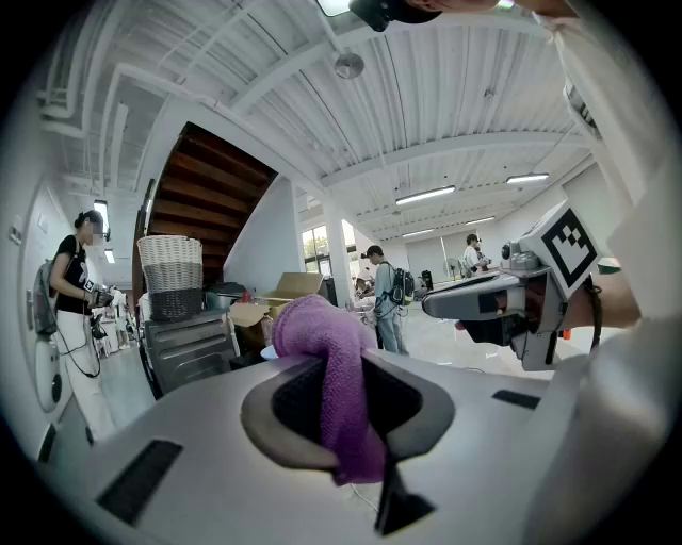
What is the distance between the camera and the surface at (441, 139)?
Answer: The depth is 1619 millimetres.
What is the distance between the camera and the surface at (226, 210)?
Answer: The depth is 1792 millimetres.
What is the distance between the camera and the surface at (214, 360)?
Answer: The depth is 760 millimetres.
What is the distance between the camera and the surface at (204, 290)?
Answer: The depth is 1645 millimetres.
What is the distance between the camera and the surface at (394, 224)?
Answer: The depth is 4425 millimetres.
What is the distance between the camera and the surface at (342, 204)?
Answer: The depth is 3090 millimetres.
